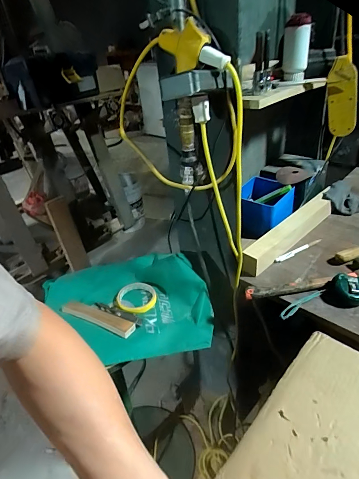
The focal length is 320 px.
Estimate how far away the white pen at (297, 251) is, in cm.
76.3
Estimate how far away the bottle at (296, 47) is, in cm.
67.8
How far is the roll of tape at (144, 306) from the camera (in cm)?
74.9
